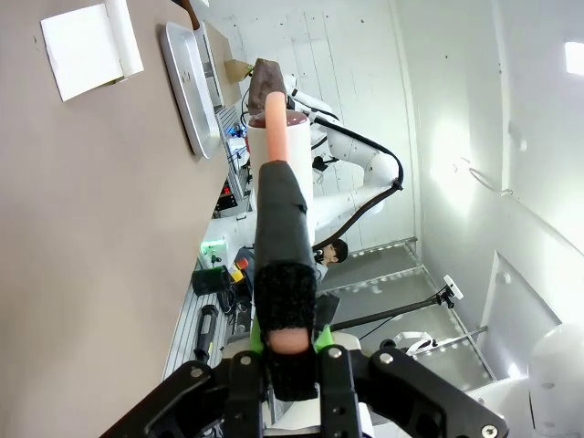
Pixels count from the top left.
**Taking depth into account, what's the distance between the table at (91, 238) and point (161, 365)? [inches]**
7.5 in

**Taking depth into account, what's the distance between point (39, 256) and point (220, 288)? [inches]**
30.8 in

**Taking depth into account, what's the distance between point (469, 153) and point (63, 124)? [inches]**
121.4 in

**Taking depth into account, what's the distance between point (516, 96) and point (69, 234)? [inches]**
98.2 in

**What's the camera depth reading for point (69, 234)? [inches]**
10.5 in

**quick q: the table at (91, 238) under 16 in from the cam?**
yes

